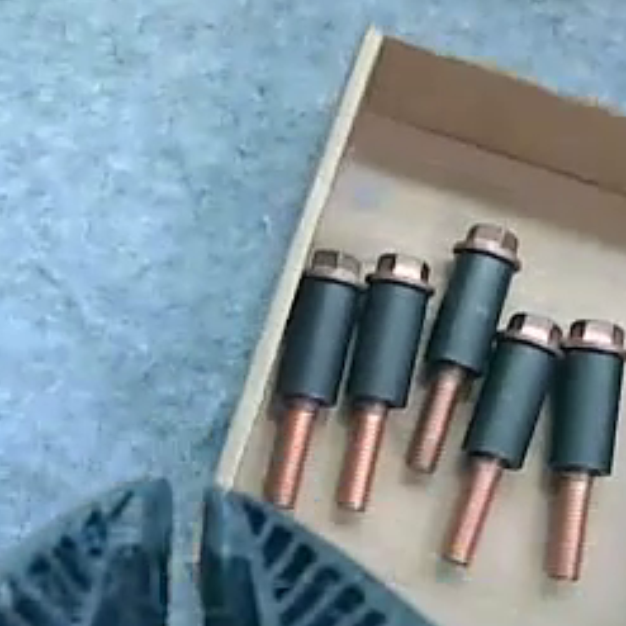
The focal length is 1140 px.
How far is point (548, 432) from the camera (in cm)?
33.5
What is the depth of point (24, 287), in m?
0.333
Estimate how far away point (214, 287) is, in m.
0.338
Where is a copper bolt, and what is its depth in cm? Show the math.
Position in the image: (366, 437)
Endpoints: (350, 511), (372, 401)
Size in the image = sqrt((372 - 350)^2 + (511 - 401)^2) = 112 px
Physical size ≈ 3.1 cm
Distance = focal length * physical size / size in the image = 1140 * 3.1 / 112 = 31.6 cm
